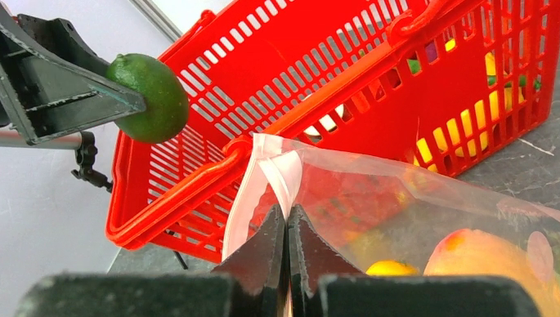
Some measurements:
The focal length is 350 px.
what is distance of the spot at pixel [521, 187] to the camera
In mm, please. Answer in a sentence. The distance from the camera to the spot at pixel [521, 187] is 360 millimeters.
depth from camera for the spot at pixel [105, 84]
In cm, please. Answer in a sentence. The camera is separated from the spot at pixel [105, 84] by 26.7 centimeters.
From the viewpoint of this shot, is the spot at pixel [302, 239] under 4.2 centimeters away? No
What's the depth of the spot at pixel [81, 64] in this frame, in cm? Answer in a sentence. The spot at pixel [81, 64] sits 33.2 centimeters from the camera.
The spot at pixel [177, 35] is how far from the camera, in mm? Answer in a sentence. Along the camera's viewing axis, the spot at pixel [177, 35] is 958 millimeters out.
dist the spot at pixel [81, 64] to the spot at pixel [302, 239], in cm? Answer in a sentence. The distance of the spot at pixel [81, 64] from the spot at pixel [302, 239] is about 31.9 centimeters.
